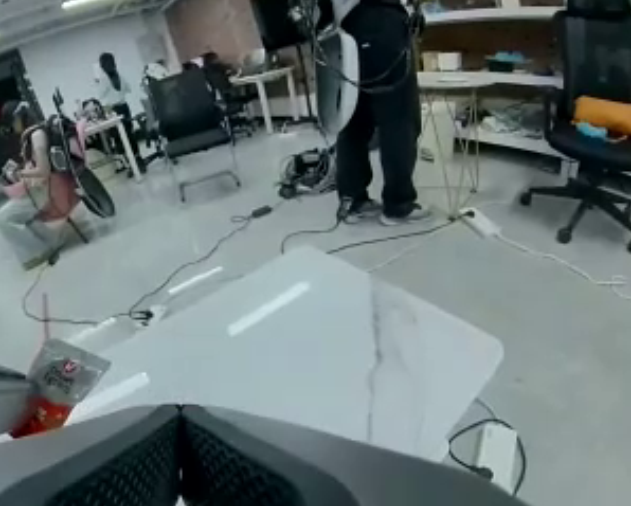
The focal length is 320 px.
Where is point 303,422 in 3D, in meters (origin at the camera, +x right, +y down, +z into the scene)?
(-0.004, 0.238, 0.440)

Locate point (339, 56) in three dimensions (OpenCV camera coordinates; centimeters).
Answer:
(14.8, -80.4, 126.9)

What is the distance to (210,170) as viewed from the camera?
2.95 metres

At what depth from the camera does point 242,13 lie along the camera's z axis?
398.4 cm

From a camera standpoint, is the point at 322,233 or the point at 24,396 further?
the point at 322,233

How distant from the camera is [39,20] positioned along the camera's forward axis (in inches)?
112.69

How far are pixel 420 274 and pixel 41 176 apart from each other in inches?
91.79

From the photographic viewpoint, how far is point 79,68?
3.78m

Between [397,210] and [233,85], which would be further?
[233,85]

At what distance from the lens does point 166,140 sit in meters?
2.15

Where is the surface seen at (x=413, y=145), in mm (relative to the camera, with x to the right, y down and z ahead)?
(468, -482, 1516)

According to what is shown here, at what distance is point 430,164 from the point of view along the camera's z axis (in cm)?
243.1

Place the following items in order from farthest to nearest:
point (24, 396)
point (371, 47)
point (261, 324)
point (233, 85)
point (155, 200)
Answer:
point (233, 85) → point (155, 200) → point (371, 47) → point (261, 324) → point (24, 396)

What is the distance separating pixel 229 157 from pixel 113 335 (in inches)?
99.11

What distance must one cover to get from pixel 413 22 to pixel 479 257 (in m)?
1.00

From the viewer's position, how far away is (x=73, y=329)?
1.16 metres

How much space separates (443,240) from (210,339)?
1.32 metres

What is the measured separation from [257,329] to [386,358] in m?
0.23

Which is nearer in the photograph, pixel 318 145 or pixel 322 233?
pixel 322 233

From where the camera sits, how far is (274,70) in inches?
148.77

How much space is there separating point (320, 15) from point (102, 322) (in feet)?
5.56

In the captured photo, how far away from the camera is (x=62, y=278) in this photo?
1.53 metres

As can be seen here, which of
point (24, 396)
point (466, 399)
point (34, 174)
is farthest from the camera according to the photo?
point (34, 174)
